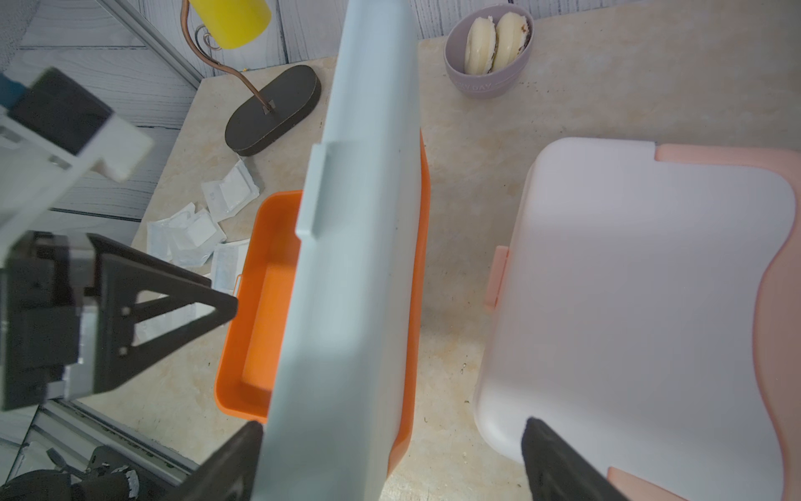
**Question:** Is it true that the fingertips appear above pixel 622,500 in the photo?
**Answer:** Yes.

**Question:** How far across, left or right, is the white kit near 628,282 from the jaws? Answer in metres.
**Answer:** Right 0.134 m.

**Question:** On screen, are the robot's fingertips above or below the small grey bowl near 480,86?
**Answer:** Below.

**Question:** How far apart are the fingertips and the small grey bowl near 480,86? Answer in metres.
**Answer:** 0.403 m.

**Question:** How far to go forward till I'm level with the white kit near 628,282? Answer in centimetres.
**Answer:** 8.0 cm.

